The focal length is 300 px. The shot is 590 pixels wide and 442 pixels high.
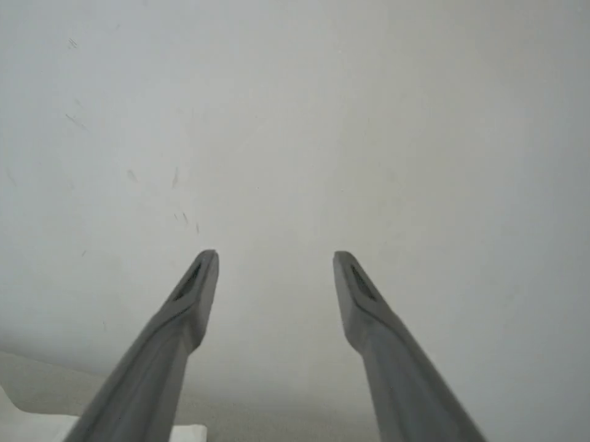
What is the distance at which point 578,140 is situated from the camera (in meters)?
0.330

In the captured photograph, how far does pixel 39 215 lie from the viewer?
1.381 ft

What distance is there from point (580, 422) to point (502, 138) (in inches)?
17.29

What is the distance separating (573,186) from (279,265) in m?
0.348

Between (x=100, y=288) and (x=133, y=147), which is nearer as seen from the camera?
(x=133, y=147)

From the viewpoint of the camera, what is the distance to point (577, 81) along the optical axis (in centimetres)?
31.5

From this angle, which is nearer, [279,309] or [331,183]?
[331,183]

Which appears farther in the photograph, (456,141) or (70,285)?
(70,285)

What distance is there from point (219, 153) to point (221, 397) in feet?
1.276

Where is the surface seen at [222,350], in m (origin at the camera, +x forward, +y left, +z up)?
(0.458, 0.112, -0.198)

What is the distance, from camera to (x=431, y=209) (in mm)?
365

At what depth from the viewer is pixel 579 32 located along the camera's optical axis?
11.93 inches

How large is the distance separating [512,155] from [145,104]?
1.401ft

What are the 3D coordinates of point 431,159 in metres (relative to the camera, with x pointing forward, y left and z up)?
(0.349, -0.152, 0.068)

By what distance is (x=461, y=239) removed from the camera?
1.221 feet

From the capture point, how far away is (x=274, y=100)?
1.135 ft

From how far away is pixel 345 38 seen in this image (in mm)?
322

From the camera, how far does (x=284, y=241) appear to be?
0.394 meters

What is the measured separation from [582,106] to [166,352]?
0.439 m

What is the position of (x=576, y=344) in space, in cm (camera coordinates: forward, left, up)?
(40.2, -36.4, -16.1)

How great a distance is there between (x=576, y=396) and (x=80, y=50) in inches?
31.59
